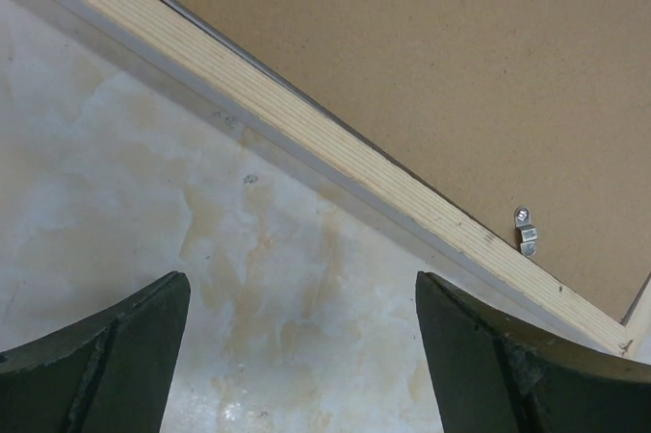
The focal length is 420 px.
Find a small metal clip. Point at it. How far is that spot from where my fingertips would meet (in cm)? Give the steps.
Where the fingertips would meet: at (301, 285), depth: about 14.9 cm
Small metal clip: at (528, 233), depth: about 19.0 cm
Ahead = object depth - fingertip depth = 19.0 - 14.9 = 4.1 cm
Right of the fingertips: about 10.4 cm
Down from the fingertips: about -1.8 cm
Total distance = sqrt(ahead^2 + right^2 + down^2) = sqrt(4.1^2 + 10.4^2 + (-1.8)^2) = 11.3 cm
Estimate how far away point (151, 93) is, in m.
0.16
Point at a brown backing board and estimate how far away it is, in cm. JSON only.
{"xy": [528, 100], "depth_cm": 18.6}
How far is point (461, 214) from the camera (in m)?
0.18
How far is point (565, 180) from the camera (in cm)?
19.5
